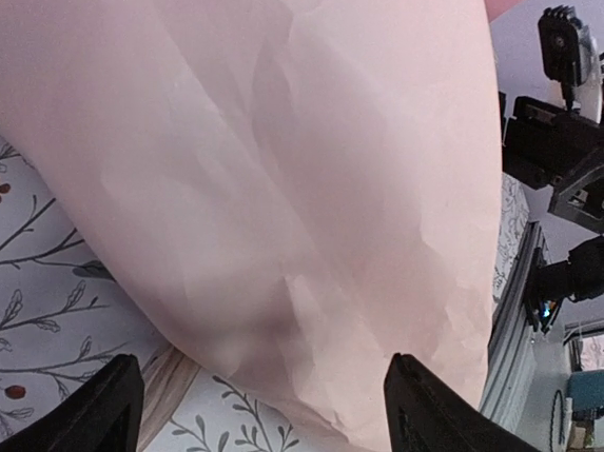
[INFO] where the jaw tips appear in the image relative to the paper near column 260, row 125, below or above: below
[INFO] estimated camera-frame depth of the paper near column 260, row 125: 8.4 cm
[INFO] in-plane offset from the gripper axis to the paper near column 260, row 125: 0.1 cm to the left, 6.6 cm up
